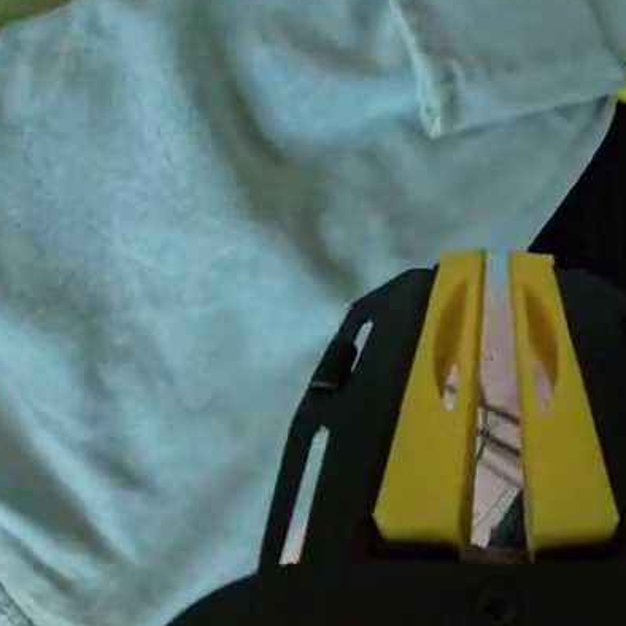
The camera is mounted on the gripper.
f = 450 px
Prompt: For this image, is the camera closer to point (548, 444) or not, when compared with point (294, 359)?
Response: Yes.

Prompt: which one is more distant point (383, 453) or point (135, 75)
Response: point (135, 75)

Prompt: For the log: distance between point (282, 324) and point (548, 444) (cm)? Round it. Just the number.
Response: 23

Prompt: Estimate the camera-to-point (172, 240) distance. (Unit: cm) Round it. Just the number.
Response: 28

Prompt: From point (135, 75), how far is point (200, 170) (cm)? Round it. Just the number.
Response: 7

